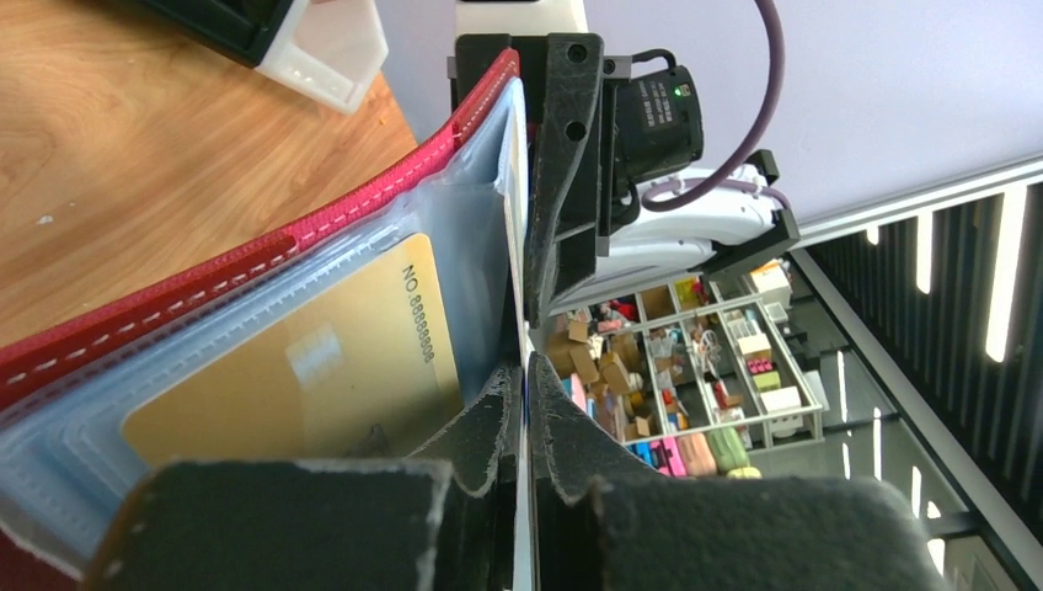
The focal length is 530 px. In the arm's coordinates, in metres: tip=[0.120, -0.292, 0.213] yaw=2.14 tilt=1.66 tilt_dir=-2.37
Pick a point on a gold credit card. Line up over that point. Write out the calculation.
Gold credit card: pixel (338, 387)
Going straight down, the gripper lands at: (21, 515)
Gap right in the image: about -0.036 m (measured parallel to the ground, though from here the point appears right of the landing spot)
Gap up in the image: about -0.030 m (measured parallel to the ground, though from here the point appears above the landing spot)
Image right, in the arm's axes = (cos(yaw), sin(yaw)) = (cos(2.14), sin(2.14)) = (-0.539, 0.842)
Image up, in the arm's axes = (-sin(yaw), cos(yaw)) = (-0.842, -0.539)
Move = gap right * image right + gap up * image up = -0.036 * (-0.539, 0.842) + (-0.030) * (-0.842, -0.539) = (0.045, -0.014) m
Target = tip + move = (0.120, -0.292) + (0.045, -0.014) = (0.165, -0.306) m
Distance to move = sqrt(0.045^2 + (-0.014)^2) = 0.047 m
Lined up already (within 0.02 m)? 0.047 >= 0.02, so no
